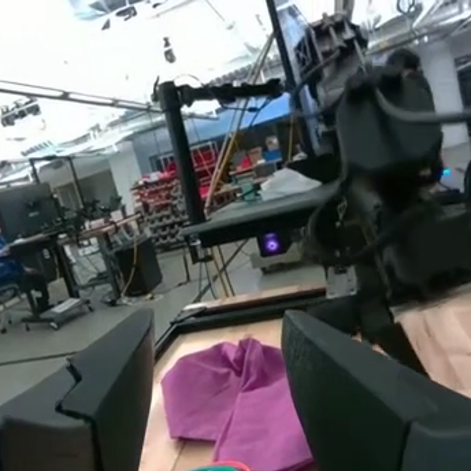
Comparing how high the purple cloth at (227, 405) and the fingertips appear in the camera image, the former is lower.
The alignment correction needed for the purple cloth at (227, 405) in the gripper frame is 45 millimeters right and 289 millimeters down.
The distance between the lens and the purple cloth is 513 millimeters.
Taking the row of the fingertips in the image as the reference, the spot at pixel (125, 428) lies below it.
